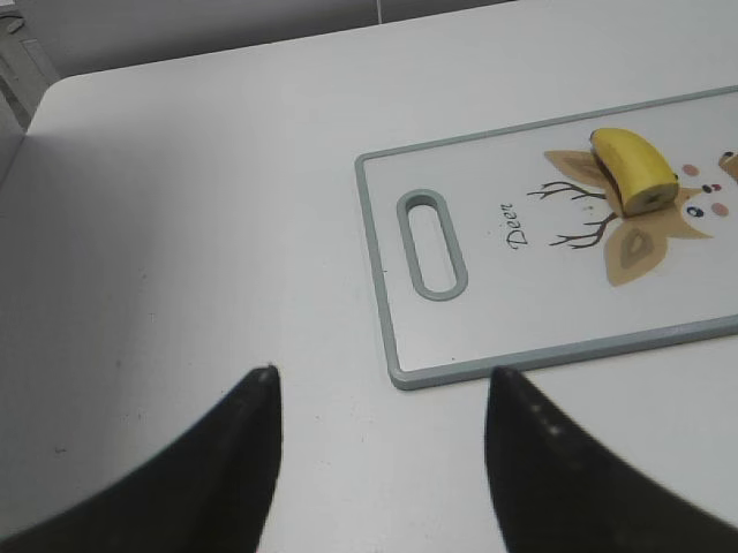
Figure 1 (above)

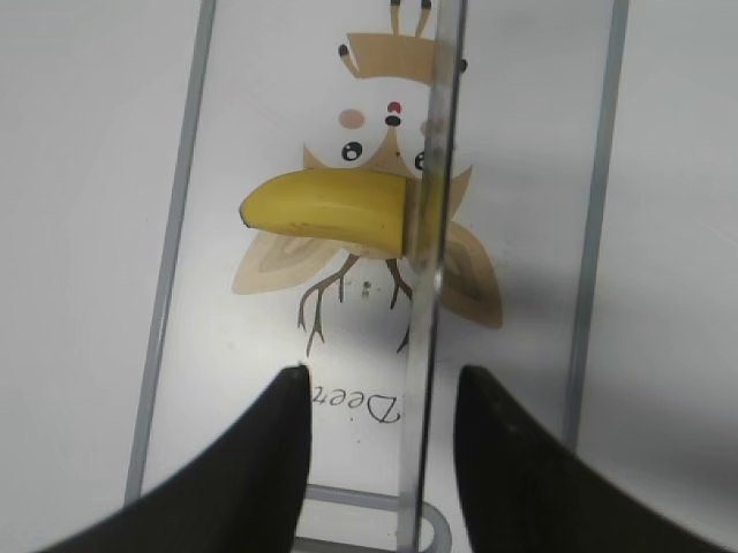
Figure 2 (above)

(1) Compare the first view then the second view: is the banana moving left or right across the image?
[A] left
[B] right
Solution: [A]
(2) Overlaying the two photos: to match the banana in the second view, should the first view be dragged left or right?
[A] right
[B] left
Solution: [B]
